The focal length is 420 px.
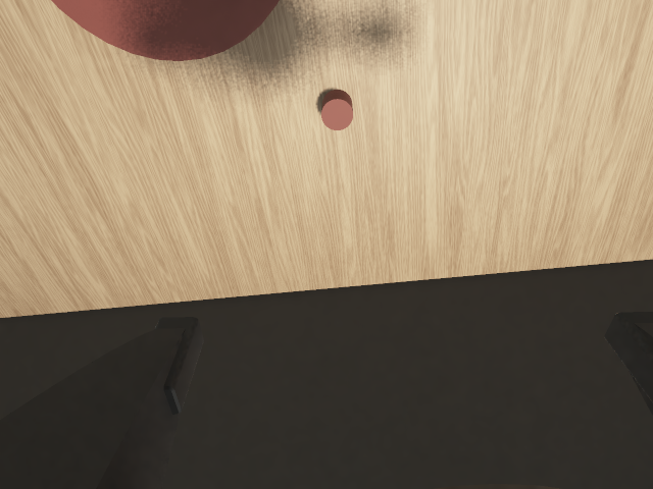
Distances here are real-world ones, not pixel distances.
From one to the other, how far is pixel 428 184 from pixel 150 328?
358mm

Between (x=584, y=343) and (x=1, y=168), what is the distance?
597 mm

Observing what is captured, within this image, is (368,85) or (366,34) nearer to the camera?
(366,34)

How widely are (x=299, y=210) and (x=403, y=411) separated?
22.0 cm

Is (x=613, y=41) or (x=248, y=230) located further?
(x=248, y=230)

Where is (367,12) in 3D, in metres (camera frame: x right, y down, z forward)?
(0.033, -0.185, 0.337)

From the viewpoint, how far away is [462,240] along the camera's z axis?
0.465 m

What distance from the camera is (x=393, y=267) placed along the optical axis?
1.604ft

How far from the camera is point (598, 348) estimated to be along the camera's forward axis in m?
0.394

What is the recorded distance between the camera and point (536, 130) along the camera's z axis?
39.1cm

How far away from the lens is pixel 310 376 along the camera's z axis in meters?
0.413

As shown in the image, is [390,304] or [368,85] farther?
[390,304]

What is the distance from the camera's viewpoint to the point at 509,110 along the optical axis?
14.97 inches

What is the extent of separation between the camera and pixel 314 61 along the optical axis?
0.359 meters

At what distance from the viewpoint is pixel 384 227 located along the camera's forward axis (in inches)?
17.99

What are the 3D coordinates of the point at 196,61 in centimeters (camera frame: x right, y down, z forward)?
(-11.1, -15.7, 36.1)

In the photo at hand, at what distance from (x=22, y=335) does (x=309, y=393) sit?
381mm

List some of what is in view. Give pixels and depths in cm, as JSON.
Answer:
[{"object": "cylinder", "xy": [337, 110], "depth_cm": 35.5}]
